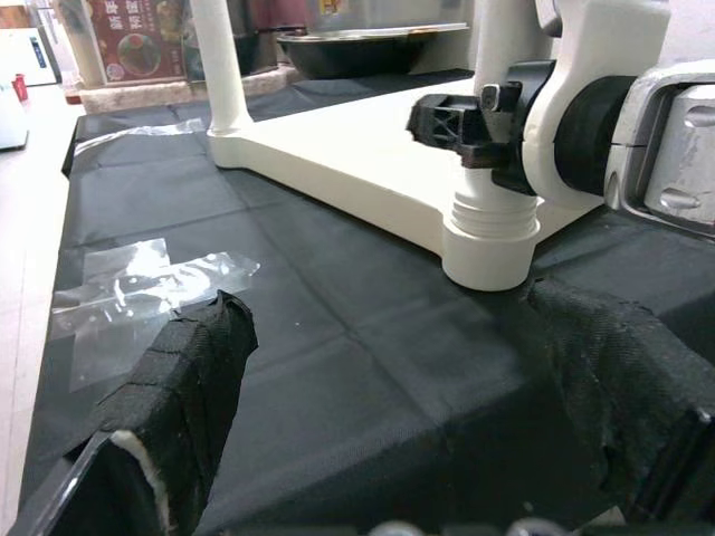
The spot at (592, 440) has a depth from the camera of 8.0 cm.
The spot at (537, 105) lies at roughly 17.5 cm from the camera.
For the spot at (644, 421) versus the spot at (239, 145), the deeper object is the spot at (239, 145).
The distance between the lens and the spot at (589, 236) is 31.6 cm.
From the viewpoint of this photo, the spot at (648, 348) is 7.0 cm away.
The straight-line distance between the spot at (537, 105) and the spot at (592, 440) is 13.6 cm.
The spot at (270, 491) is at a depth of 16.1 cm.
